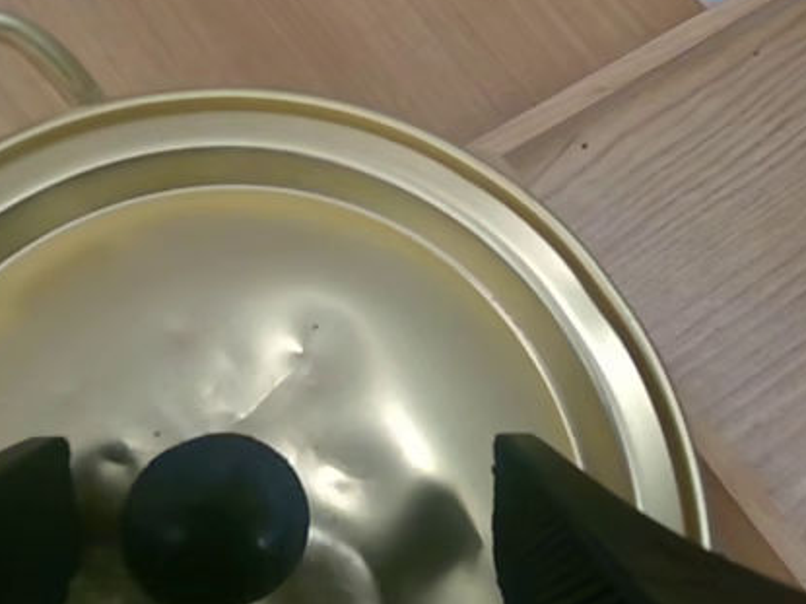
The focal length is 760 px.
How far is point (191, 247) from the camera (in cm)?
14.7
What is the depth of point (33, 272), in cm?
14.3
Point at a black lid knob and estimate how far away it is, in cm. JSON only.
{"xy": [216, 523], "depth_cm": 11.9}
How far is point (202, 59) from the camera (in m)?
0.243
